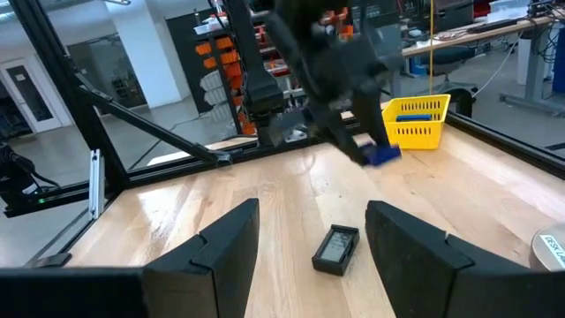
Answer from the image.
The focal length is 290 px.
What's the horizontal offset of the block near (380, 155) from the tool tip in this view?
right: 10.3 centimeters

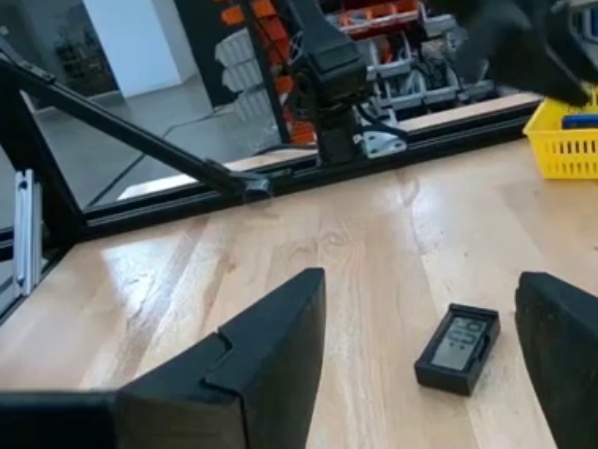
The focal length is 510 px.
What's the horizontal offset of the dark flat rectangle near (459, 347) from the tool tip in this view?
right: 4.5 centimeters

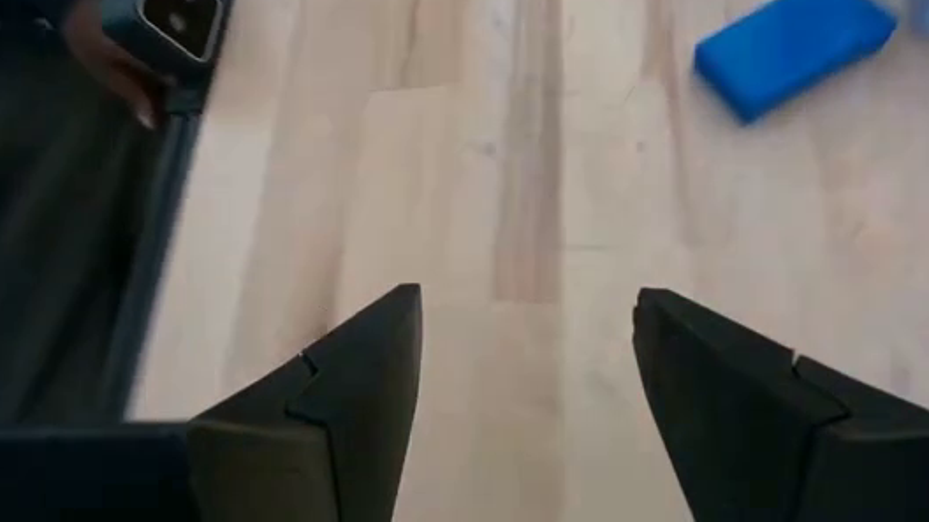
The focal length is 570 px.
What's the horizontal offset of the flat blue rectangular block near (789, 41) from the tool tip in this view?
right: 10.8 centimeters

